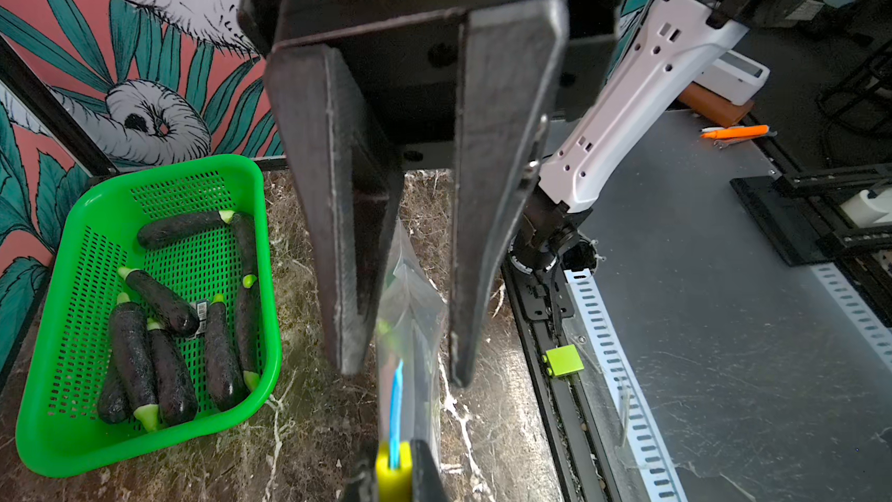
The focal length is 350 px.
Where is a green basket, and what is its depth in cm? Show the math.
Pixel: (65, 442)
Opposite edges: (40, 327), (274, 301)
Span in pixels = √((274 − 40)² + (327 − 301)²) = 235 px
True span ≈ 27.1 cm
Distance = focal length × true span ÷ span in pixels = 350 × 27.1 ÷ 235 = 40.4 cm
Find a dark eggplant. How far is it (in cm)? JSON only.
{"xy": [173, 311], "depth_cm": 47.2}
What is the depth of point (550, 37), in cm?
7.0
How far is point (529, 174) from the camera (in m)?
0.10
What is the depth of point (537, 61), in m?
0.07
